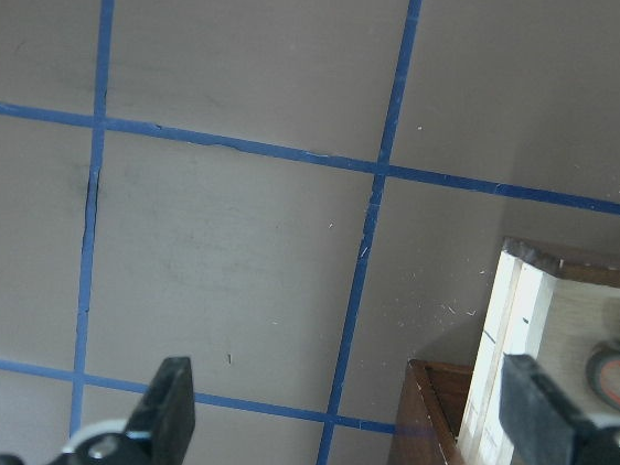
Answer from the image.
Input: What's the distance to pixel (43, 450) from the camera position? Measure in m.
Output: 0.49 metres
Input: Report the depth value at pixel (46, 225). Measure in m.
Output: 0.44 metres
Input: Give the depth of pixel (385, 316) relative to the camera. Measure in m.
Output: 0.45 metres
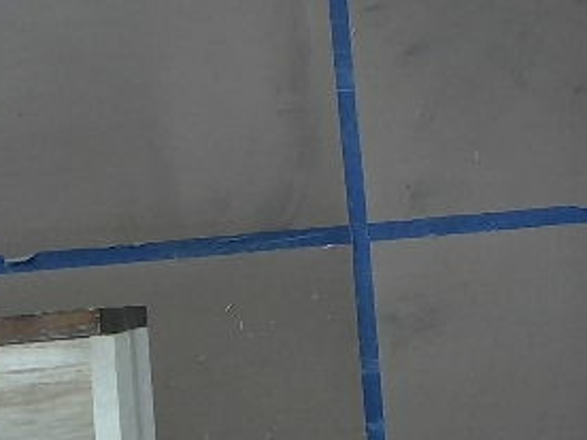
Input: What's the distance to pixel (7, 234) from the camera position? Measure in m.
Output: 0.54 metres
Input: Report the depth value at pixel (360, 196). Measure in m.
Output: 0.53 metres
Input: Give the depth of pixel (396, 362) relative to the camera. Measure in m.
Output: 0.53 metres
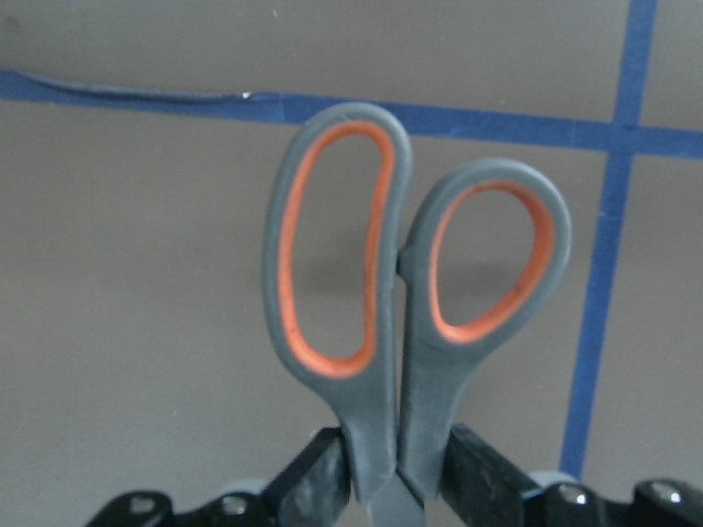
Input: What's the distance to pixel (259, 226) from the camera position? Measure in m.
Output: 0.18 metres
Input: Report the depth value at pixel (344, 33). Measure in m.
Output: 0.17 metres
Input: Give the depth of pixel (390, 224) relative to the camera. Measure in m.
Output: 0.14 metres
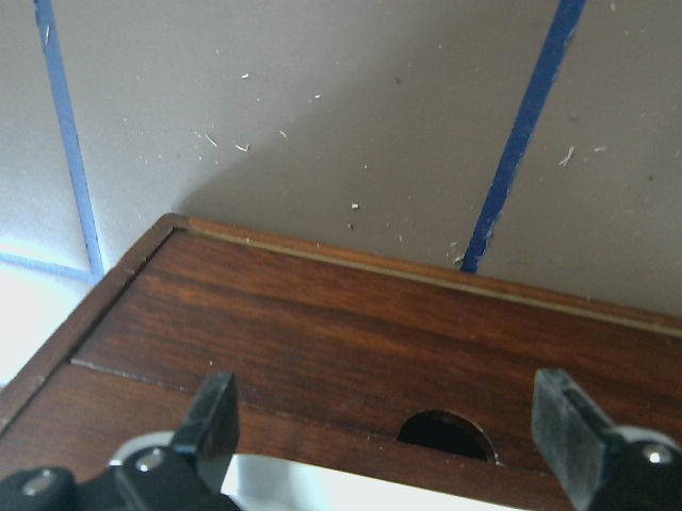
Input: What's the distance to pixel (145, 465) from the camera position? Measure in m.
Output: 0.10 metres
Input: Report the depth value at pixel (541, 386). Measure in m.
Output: 0.14 metres
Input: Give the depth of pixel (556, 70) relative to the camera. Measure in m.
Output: 0.21 metres
